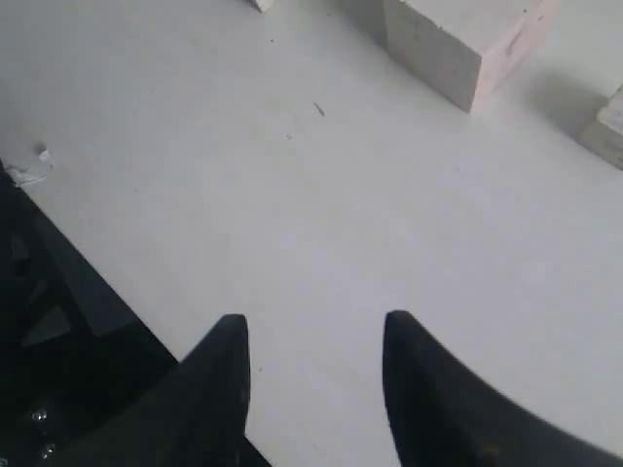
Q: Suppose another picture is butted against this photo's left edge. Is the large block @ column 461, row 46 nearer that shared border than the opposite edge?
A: no
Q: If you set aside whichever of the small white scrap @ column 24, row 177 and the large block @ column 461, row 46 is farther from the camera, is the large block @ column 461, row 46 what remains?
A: yes
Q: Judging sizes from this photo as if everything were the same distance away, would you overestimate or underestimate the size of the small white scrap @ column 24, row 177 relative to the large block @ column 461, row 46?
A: underestimate
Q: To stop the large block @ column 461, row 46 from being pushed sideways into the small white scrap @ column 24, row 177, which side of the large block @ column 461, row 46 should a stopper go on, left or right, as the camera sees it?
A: left
